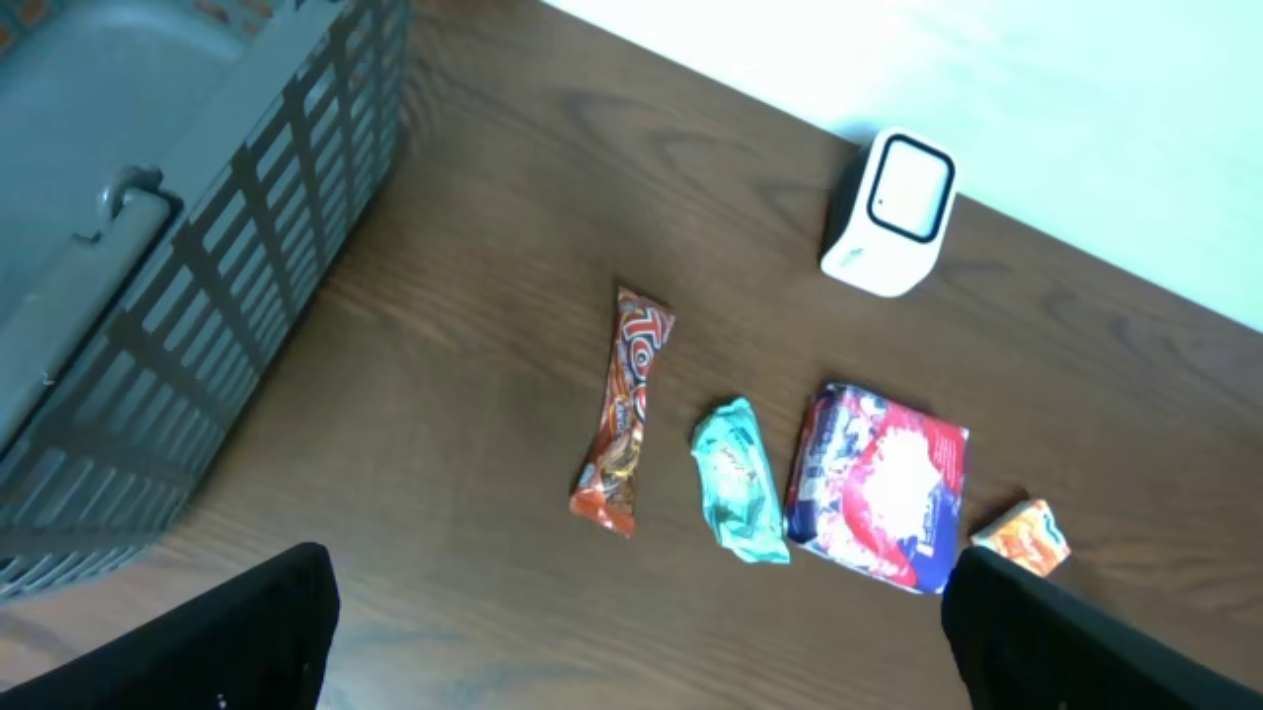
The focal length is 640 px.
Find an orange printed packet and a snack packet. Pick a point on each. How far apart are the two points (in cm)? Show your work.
Orange printed packet: at (602, 499), depth ≈ 44.4 cm
Snack packet: at (739, 486), depth ≈ 46.4 cm
Difference in the image plane ≈ 9.8 cm
Depth difference = 46.4 - 44.4 = 2.0 cm
Total distance = √(difference in the image plane² + depth difference²) = √(9.8² + 2.0²) = 10.0 cm
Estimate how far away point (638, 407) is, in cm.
46.3
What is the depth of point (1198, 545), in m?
0.599
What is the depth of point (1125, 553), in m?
0.573
